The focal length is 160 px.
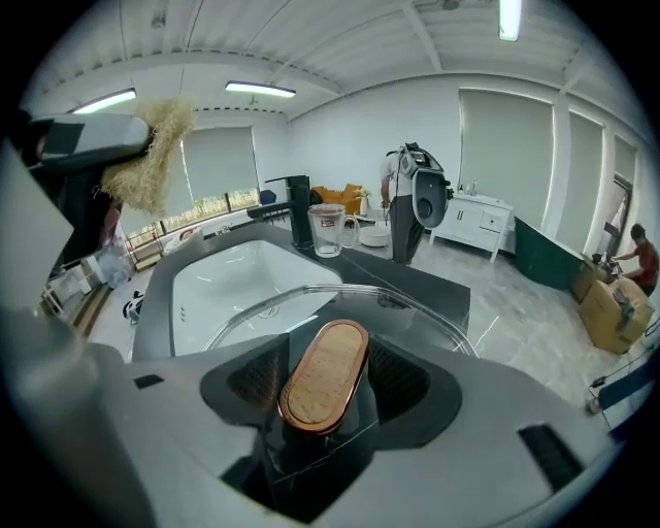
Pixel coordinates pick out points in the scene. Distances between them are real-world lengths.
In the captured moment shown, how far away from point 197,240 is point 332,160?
3274 mm

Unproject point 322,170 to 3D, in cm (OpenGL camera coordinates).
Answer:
(-17.5, 216.4, -343.8)

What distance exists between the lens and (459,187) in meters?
1.859

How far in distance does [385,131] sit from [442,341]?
330.3cm

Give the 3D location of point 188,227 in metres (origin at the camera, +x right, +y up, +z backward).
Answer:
(-3.171, 0.750, -2.755)

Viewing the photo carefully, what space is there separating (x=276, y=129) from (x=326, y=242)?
4754 mm

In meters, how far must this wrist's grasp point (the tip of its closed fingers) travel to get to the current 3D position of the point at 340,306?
0.113

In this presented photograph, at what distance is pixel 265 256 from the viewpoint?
1.642 feet

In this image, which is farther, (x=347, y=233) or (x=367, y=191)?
(x=347, y=233)

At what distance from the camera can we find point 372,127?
232.2 centimetres

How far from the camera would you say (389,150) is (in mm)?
2352

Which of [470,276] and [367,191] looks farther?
[367,191]

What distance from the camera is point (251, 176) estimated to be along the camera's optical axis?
3.487 m

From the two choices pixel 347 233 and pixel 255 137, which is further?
pixel 255 137

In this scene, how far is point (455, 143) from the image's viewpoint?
65.25 inches

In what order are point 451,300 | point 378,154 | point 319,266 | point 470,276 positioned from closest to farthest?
point 451,300 < point 319,266 < point 470,276 < point 378,154

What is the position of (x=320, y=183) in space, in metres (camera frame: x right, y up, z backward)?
(-0.232, 1.934, -3.638)

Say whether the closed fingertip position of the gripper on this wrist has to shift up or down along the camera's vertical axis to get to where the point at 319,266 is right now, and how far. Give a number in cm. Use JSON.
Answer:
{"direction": "up", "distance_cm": 4.1}

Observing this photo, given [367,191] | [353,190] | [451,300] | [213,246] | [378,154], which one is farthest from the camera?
[353,190]

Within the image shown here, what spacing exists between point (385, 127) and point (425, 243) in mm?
2174

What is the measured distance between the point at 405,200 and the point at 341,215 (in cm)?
118.2

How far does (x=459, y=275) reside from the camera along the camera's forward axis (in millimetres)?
1403

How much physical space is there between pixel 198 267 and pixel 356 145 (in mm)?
3400

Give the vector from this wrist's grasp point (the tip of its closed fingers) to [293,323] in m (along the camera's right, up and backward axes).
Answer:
(-0.040, -0.029, -0.087)

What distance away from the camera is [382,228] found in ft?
7.215

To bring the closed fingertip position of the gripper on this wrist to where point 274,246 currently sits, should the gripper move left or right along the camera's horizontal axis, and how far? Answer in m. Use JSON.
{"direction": "left", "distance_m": 0.159}

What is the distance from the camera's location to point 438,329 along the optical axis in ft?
0.530
